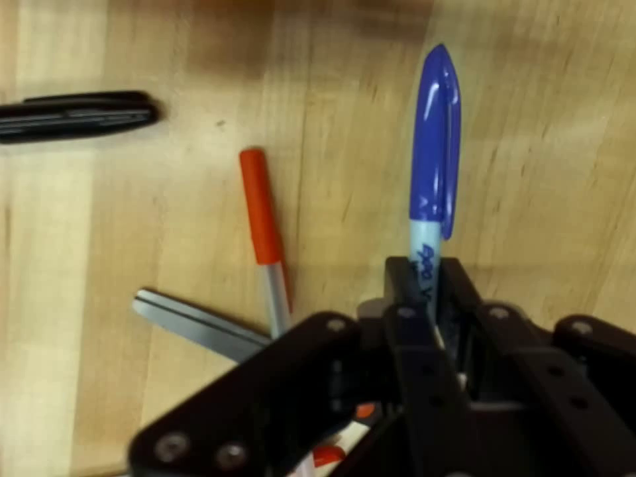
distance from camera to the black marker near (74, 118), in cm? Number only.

15.9

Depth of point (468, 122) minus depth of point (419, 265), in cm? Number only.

2.8

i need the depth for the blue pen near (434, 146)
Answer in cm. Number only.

14.5

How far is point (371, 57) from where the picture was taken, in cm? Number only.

17.5

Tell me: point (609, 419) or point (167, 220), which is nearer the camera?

point (609, 419)

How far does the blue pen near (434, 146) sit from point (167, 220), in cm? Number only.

10.3

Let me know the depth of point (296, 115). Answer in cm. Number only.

17.8

